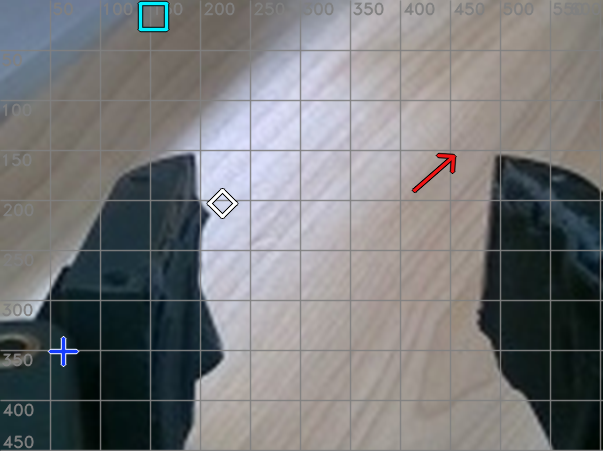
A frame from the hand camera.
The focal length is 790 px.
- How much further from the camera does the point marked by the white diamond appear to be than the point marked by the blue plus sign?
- Around 5 inches
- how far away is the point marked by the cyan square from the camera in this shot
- Around 9 inches
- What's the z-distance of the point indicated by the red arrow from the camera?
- Around 9 inches
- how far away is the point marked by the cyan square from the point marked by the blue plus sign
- Around 7 inches
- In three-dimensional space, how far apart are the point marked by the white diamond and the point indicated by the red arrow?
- Around 3 inches
